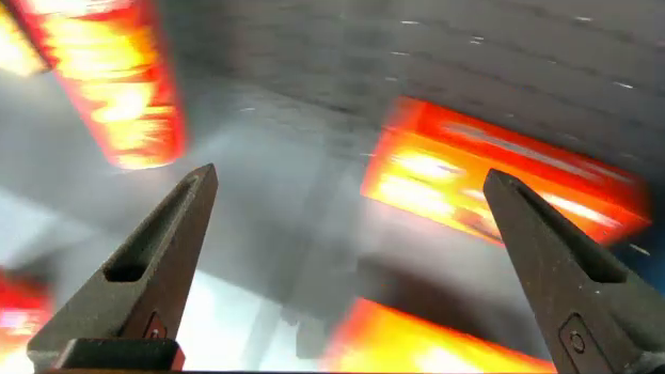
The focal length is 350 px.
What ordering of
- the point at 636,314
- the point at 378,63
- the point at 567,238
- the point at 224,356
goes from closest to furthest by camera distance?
the point at 636,314
the point at 567,238
the point at 224,356
the point at 378,63

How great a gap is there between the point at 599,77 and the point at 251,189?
0.326 m

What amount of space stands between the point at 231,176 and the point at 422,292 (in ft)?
0.722

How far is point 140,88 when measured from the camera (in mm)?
298

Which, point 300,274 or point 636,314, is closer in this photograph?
point 636,314

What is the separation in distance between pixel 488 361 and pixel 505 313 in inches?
3.55

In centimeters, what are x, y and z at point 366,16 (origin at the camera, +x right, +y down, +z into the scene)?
(3.0, -14.9, 30.4)

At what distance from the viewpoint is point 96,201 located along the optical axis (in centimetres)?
33.2

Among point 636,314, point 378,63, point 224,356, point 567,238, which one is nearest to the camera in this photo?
point 636,314

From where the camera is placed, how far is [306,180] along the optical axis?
0.369 m

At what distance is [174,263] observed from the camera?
86 mm

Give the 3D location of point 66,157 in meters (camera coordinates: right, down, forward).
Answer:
(-0.278, -0.031, 0.359)

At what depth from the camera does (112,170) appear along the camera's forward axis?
354mm

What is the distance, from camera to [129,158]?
0.342 m

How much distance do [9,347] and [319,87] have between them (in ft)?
1.115

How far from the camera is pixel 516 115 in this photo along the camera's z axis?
0.337 meters

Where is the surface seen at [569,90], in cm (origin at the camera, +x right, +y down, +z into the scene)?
(20.7, -8.4, 30.5)

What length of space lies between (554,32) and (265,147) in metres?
0.284

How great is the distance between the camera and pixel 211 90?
40.3cm

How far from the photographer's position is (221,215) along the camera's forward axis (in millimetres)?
339

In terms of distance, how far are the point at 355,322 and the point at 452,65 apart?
0.792 ft

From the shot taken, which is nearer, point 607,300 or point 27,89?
point 607,300

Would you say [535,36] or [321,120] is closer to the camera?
[535,36]
